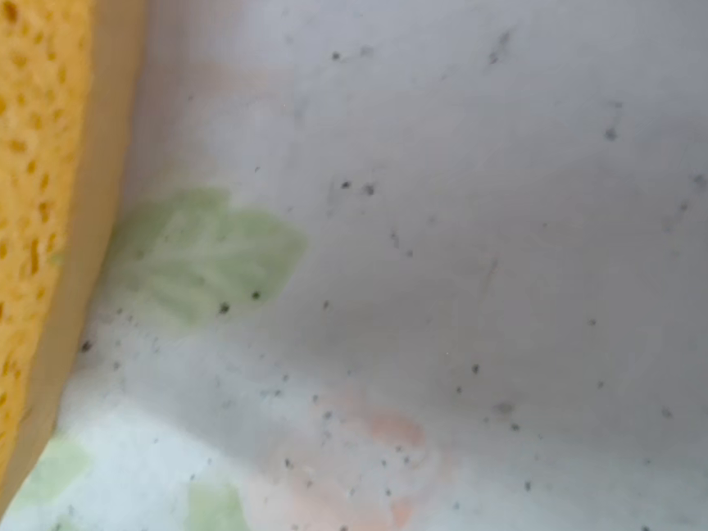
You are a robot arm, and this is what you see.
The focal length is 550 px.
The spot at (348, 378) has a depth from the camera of 5 in.
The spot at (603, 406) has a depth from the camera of 5 in.
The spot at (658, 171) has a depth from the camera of 5 in.
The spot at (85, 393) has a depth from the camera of 5 in.
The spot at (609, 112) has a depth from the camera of 5 in.
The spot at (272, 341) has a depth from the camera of 5 in.
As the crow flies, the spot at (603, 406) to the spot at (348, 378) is 2 in.
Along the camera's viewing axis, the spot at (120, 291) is 5 in out.
